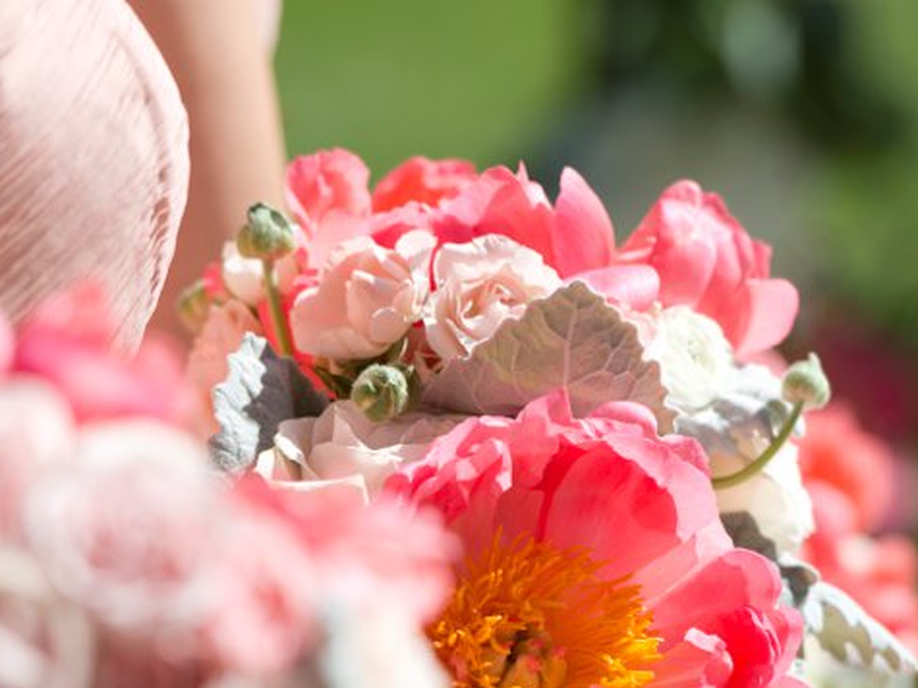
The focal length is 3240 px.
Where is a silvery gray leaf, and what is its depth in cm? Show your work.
Position in the image: (553, 362)
Edge pixels: (426, 385), (642, 348)
Apparent size = √((642 − 426)² + (385 − 348)²) = 219 px
Actual size ≈ 6.2 cm
Depth = focal length × actual size / apparent size = 3240 × 6.2 / 219 = 91.7 cm
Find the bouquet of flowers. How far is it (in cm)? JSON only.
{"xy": [563, 538], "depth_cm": 88.9}
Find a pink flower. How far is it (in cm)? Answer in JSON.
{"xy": [609, 617], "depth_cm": 88.8}
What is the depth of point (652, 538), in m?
0.89
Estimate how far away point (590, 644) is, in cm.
89.1
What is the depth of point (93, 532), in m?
0.67
